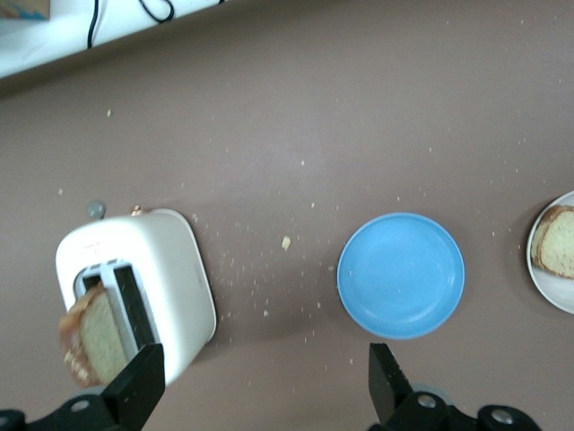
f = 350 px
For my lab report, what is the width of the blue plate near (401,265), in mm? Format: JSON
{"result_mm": 199}
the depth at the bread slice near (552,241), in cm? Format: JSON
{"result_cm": 52.0}
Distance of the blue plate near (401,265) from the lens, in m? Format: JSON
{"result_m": 0.563}
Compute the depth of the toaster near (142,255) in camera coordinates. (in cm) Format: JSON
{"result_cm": 42.3}
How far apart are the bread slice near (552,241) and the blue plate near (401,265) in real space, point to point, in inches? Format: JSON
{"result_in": 8.8}
